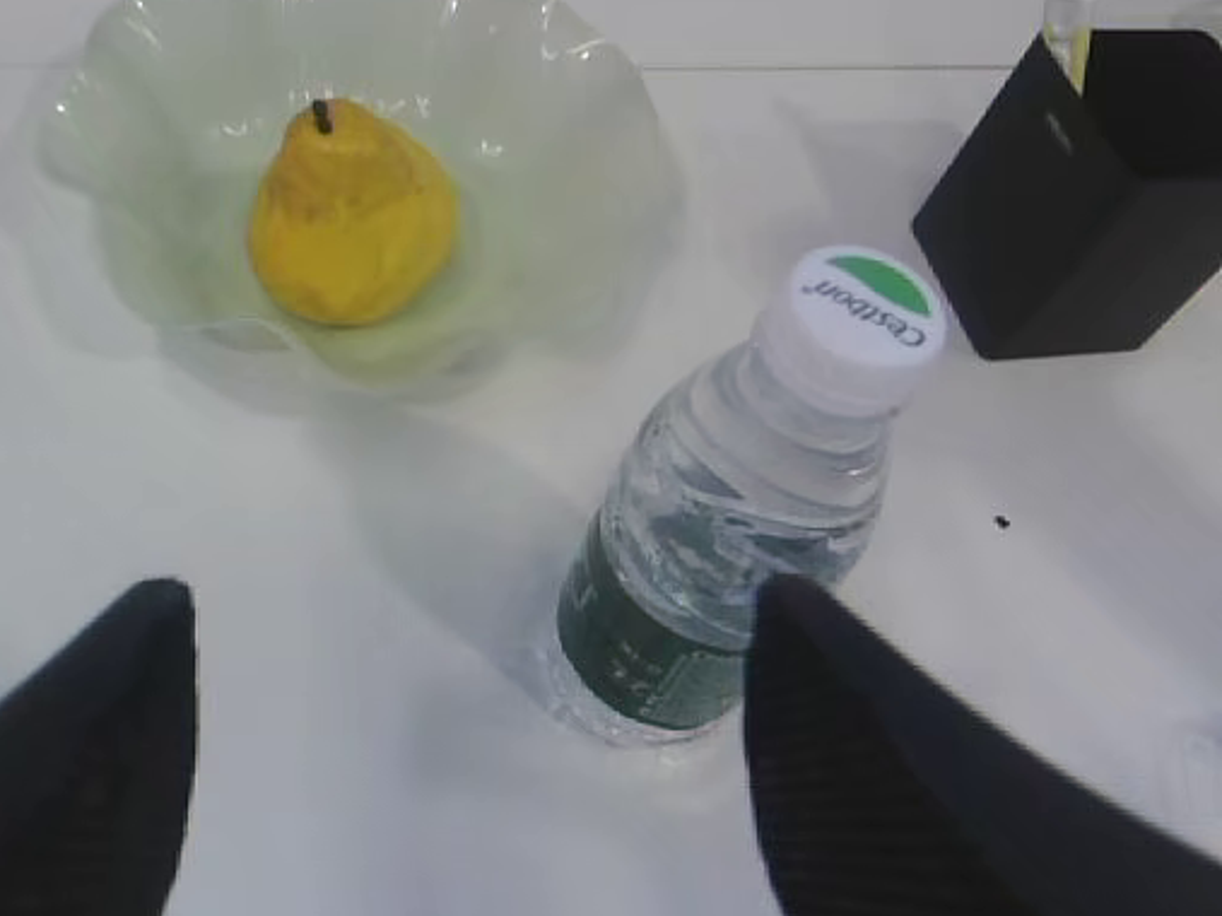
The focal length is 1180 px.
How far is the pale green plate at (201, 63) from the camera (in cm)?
42.8
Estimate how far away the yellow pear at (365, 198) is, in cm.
38.8
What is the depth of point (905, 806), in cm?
8.3
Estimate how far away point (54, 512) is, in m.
0.37
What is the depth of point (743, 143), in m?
0.52
